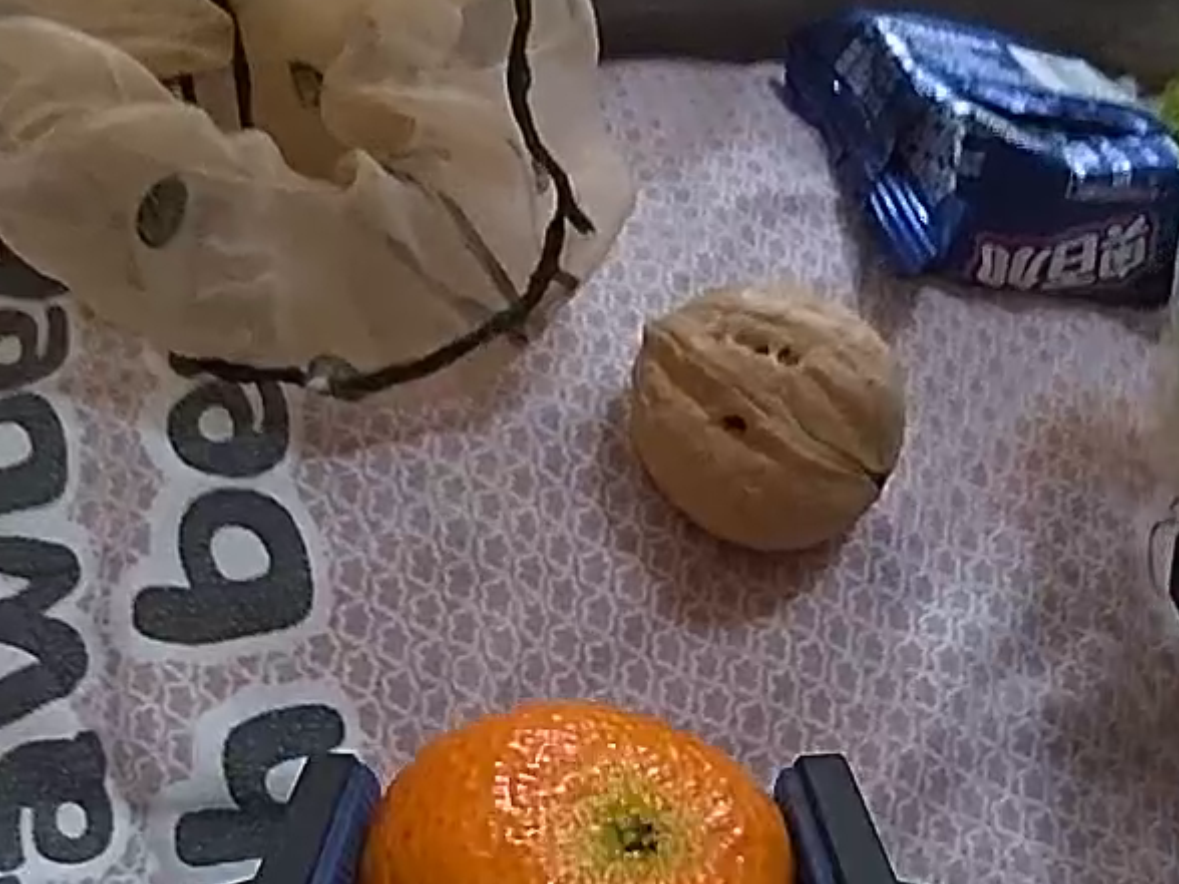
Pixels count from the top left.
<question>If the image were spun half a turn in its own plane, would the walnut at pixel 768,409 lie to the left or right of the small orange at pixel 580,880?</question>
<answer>Left.</answer>
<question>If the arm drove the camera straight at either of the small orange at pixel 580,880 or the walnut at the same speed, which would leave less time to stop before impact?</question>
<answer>The small orange.</answer>
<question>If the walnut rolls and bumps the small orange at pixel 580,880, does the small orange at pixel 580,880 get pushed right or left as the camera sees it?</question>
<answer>Left.</answer>
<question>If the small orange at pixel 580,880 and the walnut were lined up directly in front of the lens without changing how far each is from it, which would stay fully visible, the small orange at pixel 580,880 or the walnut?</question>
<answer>The small orange.</answer>
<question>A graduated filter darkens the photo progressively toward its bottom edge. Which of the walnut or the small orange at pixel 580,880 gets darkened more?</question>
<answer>The small orange.</answer>
